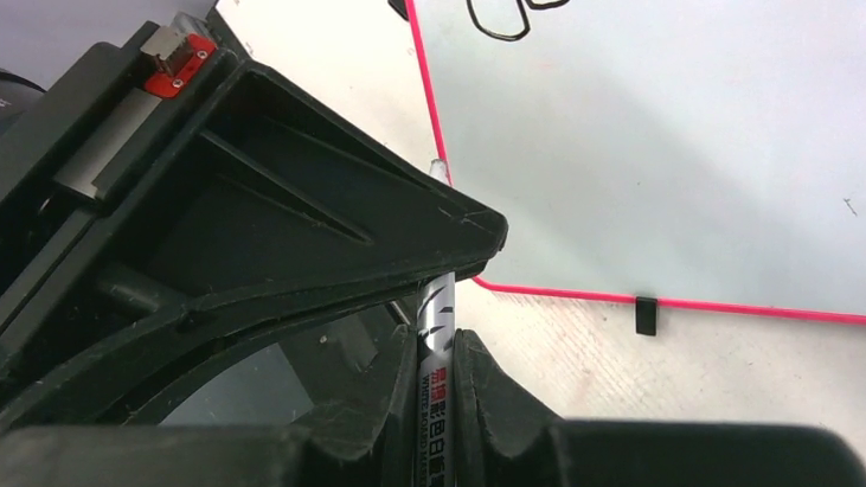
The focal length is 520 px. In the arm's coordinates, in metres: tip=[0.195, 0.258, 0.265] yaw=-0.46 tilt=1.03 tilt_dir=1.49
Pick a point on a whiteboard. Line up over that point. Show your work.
Whiteboard: pixel (698, 135)
Going straight down, the gripper lands at: (625, 315)
Gap right in the picture ≈ 0.058 m
Gap up in the picture ≈ 0.100 m
Picture right, in the arm's axes = (cos(yaw), sin(yaw)) = (cos(-0.46), sin(-0.46)) = (0.896, -0.444)
Picture up, in the arm's axes = (-sin(yaw), cos(yaw)) = (0.444, 0.896)
Move = gap right × picture right + gap up × picture up = 0.058 × (0.896, -0.444) + 0.100 × (0.444, 0.896) = (0.096, 0.064) m
Target = tip + move = (0.195, 0.258) + (0.096, 0.064) = (0.291, 0.322) m
Distance to move = √(0.096² + 0.064²) = 0.115 m
Lined up before the move (within 0.02 m)? 0.115 ≥ 0.02, so no
